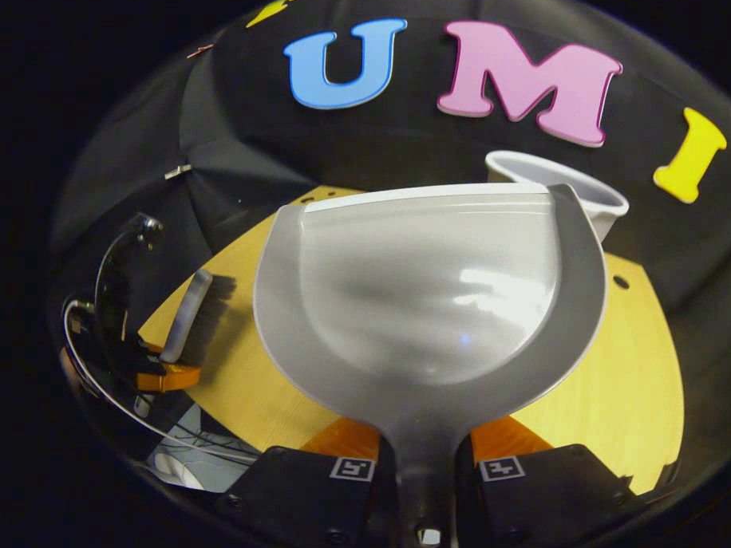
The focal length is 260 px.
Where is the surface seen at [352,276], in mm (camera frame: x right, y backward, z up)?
(-8, -161, -2)

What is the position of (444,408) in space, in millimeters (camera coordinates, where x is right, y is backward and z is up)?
(34, -102, -73)

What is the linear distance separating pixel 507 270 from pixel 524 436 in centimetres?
10.2

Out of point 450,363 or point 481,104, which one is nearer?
point 450,363

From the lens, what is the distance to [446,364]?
125mm

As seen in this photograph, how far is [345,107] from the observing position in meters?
0.513

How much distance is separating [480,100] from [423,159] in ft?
0.740

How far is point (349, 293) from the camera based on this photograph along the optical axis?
15.9 cm

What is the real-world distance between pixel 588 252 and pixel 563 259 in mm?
20

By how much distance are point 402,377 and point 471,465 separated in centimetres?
7.3

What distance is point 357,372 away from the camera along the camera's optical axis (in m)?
0.135

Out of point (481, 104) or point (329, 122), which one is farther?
point (329, 122)

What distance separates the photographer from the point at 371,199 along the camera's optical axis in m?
0.161

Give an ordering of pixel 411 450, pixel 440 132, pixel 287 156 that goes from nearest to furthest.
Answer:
pixel 411 450
pixel 440 132
pixel 287 156

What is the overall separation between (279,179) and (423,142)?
1.692 ft

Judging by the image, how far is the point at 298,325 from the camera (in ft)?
0.488

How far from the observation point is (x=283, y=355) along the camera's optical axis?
12.3 cm

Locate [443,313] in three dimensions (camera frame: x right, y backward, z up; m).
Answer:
(0.043, -0.136, -0.025)

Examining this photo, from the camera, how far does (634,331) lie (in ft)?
0.803

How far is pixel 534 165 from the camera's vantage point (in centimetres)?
32.9

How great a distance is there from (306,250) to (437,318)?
0.337 feet

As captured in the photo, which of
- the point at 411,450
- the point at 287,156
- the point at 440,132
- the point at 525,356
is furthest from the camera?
the point at 287,156
